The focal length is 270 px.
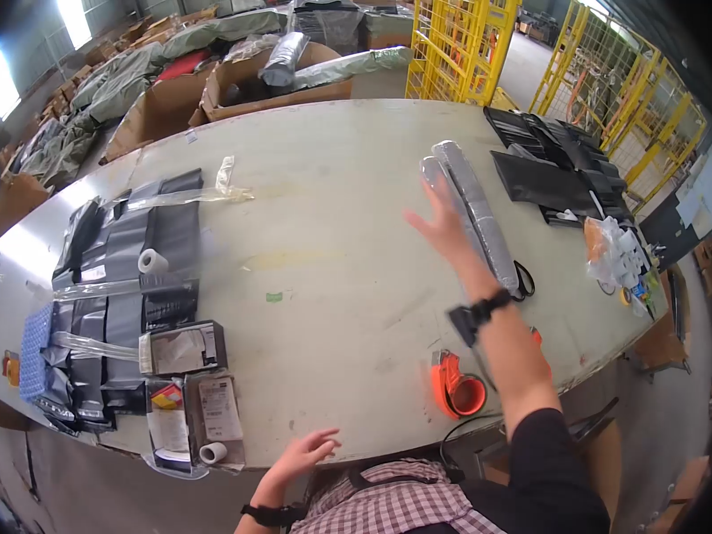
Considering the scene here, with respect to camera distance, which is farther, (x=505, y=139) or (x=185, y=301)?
(x=505, y=139)

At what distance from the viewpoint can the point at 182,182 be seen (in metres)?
0.750

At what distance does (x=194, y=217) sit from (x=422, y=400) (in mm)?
778

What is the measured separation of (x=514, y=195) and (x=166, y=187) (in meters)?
1.177

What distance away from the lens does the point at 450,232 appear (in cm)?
40.2

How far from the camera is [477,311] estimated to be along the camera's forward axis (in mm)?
362

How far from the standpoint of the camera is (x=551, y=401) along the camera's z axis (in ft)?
0.842

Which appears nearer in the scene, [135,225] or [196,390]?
[196,390]

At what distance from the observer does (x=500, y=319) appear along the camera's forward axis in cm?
34.3

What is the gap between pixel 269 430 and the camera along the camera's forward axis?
483 millimetres

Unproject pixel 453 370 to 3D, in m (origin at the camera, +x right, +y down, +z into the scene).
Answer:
(0.201, 0.207, 0.504)

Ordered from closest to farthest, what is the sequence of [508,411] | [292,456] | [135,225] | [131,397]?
[508,411] → [292,456] → [131,397] → [135,225]

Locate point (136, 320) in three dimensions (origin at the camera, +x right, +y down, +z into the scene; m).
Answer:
(-0.571, 0.135, 0.536)

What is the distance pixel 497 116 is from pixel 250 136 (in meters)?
1.069

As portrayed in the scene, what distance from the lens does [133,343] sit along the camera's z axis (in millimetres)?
521

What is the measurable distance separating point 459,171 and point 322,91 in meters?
0.725

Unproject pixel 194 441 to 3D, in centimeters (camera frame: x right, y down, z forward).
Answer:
(-34.0, 37.0, 41.8)

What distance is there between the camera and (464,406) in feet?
1.674

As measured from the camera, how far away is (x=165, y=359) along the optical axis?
1.647 feet

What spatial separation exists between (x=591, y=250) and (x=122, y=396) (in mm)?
1538

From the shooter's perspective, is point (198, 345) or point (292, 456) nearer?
point (292, 456)

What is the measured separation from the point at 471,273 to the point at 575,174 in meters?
1.087

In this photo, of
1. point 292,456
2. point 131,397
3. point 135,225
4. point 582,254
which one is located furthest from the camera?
point 582,254
